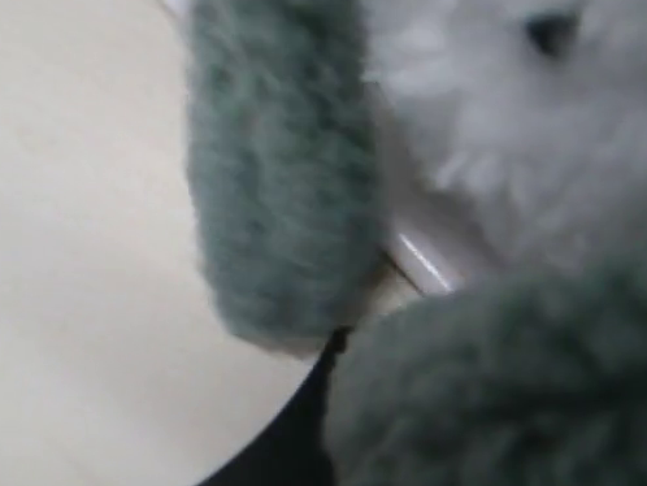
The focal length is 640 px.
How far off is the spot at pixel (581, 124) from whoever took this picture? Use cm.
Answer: About 12.0cm
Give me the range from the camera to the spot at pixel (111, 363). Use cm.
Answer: About 14.4cm
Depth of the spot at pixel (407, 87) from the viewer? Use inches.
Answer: About 5.1in
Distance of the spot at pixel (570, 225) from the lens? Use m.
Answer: About 0.118m
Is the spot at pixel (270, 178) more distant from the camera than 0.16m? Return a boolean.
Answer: False
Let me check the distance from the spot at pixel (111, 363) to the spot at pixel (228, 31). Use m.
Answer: About 0.075m
